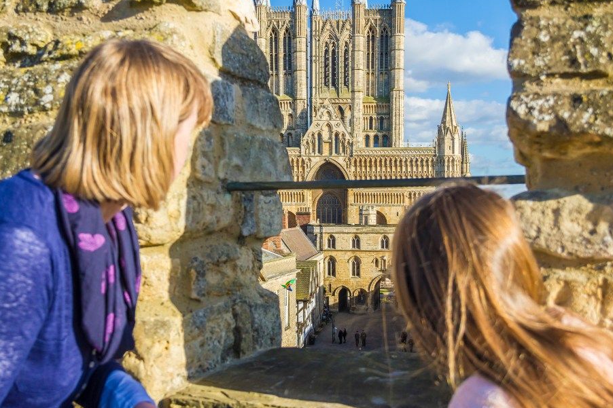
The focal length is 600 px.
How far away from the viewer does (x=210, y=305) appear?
2301mm

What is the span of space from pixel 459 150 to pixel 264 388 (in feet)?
170

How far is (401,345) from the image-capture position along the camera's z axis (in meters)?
2.05

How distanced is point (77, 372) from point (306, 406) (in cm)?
82

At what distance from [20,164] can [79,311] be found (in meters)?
1.00

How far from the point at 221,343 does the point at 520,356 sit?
1499mm

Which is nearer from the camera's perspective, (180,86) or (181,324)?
(180,86)

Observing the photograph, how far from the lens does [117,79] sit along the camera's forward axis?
46.6 inches

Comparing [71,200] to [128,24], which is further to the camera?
[128,24]

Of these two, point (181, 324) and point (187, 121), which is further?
point (181, 324)

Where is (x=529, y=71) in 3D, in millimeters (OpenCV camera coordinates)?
(592, -351, 1580)

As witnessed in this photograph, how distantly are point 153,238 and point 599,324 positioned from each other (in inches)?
54.0

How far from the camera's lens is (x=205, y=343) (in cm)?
224

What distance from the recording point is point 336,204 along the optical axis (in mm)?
50410

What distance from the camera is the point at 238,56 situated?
2.49 metres

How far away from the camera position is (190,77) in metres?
1.28

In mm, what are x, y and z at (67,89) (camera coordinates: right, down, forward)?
(-481, -231, 1211)

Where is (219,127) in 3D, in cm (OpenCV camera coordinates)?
(-34, -30, 235)

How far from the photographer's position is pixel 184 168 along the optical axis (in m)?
2.14

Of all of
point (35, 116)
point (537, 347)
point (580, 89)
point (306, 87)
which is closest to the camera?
point (537, 347)

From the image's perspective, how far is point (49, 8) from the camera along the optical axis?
2.23 meters

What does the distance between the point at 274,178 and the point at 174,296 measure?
771 mm

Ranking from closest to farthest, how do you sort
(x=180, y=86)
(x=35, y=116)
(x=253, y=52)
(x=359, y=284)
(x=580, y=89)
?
(x=180, y=86), (x=580, y=89), (x=35, y=116), (x=253, y=52), (x=359, y=284)
